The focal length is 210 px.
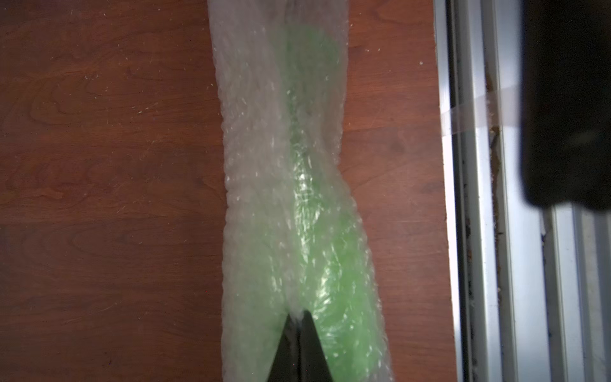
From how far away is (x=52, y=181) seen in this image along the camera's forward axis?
217mm

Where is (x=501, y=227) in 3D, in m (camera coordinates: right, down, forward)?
(0.150, 0.022, 0.160)

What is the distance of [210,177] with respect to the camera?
190 millimetres

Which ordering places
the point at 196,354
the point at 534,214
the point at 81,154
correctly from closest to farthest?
the point at 534,214 < the point at 196,354 < the point at 81,154

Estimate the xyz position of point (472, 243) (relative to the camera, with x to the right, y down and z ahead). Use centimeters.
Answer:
(13.2, 3.5, 16.5)

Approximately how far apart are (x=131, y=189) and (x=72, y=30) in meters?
0.18

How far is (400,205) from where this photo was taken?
0.17 meters

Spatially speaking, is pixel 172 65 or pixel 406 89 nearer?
pixel 406 89

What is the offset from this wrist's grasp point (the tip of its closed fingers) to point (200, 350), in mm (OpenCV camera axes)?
(-88, 75, 88)

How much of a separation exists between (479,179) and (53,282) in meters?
0.40

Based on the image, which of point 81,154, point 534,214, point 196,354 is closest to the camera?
point 534,214

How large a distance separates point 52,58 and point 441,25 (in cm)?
38.0

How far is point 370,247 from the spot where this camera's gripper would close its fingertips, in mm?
91

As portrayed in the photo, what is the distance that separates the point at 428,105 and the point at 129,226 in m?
0.28

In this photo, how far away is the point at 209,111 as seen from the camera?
7.60 inches

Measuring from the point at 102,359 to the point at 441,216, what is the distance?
32.1 centimetres

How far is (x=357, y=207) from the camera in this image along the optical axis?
170 mm

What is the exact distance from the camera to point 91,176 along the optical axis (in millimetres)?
210

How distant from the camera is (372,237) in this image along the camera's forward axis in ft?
0.55

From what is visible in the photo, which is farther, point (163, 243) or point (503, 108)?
point (163, 243)

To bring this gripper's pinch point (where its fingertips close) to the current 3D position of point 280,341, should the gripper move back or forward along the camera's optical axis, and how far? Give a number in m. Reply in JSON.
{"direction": "back", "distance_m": 0.021}

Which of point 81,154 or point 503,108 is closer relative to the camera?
point 503,108

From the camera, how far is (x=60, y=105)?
221 mm

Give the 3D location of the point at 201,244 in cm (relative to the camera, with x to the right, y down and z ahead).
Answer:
(-8.9, 4.1, 18.8)

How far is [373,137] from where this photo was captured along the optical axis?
17.1 centimetres

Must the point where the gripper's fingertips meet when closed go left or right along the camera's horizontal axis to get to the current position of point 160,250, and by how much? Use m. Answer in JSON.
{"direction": "left", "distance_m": 0.128}

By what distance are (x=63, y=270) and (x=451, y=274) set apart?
0.35 metres
